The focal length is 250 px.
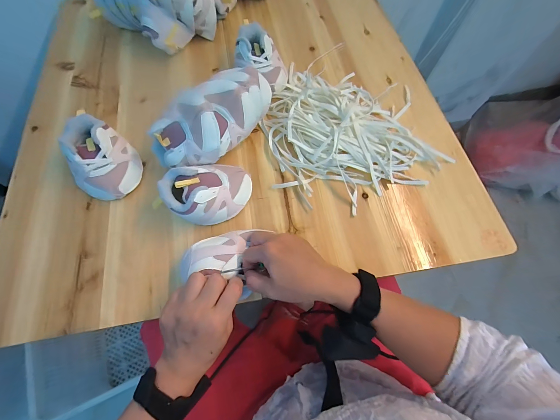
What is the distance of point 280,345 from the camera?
562 millimetres

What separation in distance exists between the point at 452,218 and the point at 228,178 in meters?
0.36

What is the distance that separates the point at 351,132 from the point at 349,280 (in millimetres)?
252

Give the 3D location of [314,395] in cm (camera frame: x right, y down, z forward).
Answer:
(4.8, 26.4, 35.7)

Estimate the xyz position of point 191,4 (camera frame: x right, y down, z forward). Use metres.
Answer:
(-0.166, -0.385, 0.469)

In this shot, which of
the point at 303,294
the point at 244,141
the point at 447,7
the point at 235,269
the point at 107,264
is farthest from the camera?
the point at 447,7

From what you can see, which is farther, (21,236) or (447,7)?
(447,7)

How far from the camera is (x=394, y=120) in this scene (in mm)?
457

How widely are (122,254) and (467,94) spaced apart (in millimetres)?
1535

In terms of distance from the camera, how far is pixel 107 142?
38.8cm

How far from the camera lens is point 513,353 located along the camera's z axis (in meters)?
0.26

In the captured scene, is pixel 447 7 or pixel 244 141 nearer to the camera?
pixel 244 141

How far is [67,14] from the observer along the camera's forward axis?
59.5cm

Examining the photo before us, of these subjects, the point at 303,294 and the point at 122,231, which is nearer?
the point at 303,294

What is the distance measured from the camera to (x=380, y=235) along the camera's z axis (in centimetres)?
38.2

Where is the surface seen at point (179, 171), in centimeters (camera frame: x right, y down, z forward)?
(-14.4, -5.6, 36.1)

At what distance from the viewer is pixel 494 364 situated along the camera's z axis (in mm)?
248

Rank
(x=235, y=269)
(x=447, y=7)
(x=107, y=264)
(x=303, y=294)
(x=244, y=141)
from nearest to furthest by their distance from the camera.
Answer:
(x=303, y=294), (x=235, y=269), (x=107, y=264), (x=244, y=141), (x=447, y=7)

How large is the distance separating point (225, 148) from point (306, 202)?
0.15 m

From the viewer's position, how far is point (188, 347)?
0.898 feet

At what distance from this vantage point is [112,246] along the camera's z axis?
37.4 cm

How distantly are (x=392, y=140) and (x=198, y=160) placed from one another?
31.6 centimetres

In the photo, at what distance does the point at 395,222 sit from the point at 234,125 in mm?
294
